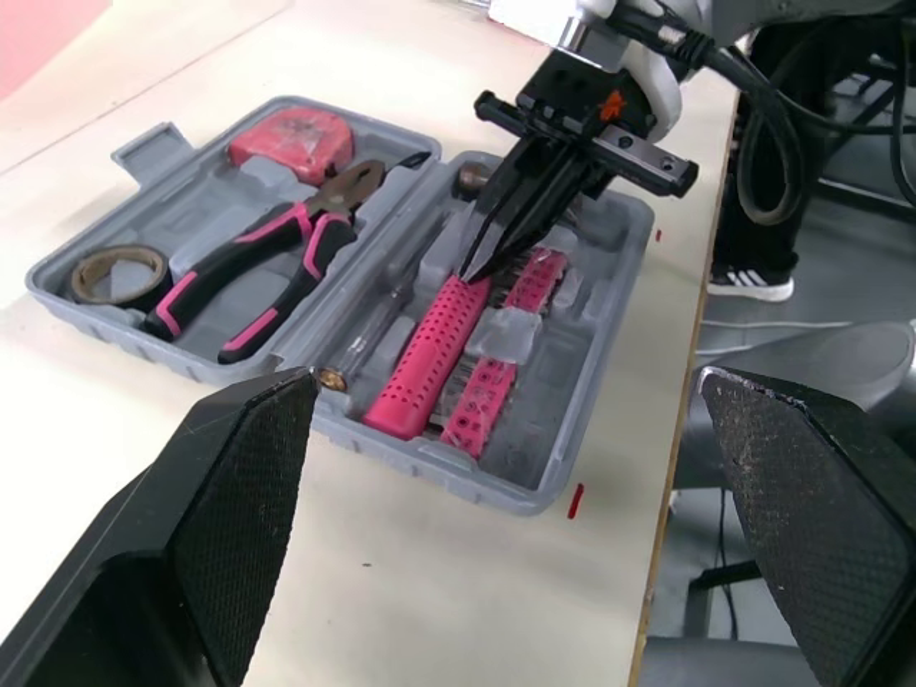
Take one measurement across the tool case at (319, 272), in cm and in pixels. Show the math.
Physical size ≈ 24.6 cm
Opposite edges: (119, 207), (605, 367)
Size in the image = sqrt((605 - 119)^2 + (367 - 207)^2) = 512 px
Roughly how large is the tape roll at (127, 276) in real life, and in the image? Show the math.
Physical size ≈ 4.3 cm
Opposite edges: (74, 270), (172, 281)
Size in the image = sqrt((172 - 74)^2 + (281 - 270)^2) = 99 px
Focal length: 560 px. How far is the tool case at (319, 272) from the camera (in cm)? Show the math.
Depth = focal length * physical size / size in the image = 560 * 24.6 / 512 = 26.9 cm
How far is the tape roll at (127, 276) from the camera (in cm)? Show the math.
Depth = focal length * physical size / size in the image = 560 * 4.3 / 99 = 24.3 cm
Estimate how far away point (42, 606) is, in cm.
5.3
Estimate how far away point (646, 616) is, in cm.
19.7
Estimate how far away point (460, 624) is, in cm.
18.5
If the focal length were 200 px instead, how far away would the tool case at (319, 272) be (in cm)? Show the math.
Depth = focal length * physical size / size in the image = 200 * 24.6 / 512 = 9.6 cm
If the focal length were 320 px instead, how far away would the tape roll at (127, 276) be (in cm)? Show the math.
Depth = focal length * physical size / size in the image = 320 * 4.3 / 99 = 13.9 cm
